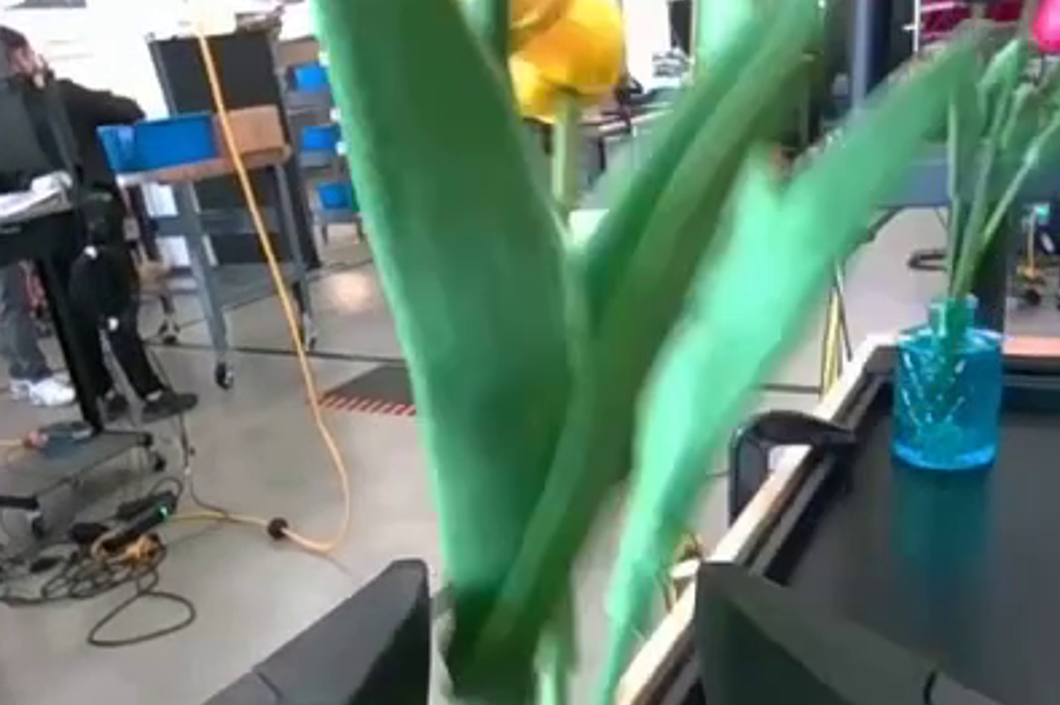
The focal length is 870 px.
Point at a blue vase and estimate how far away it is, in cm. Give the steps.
Pixel: (948, 384)
Endpoints: (944, 470), (952, 302)
Apparent size = sqrt((952 - 944)^2 + (470 - 302)^2) = 168 px
Physical size ≈ 10.9 cm
Depth = focal length * physical size / apparent size = 870 * 10.9 / 168 = 56.4 cm
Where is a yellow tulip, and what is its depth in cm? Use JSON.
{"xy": [567, 20], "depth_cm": 17.3}
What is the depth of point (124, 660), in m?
2.011
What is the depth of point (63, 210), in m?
2.686
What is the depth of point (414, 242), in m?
0.091
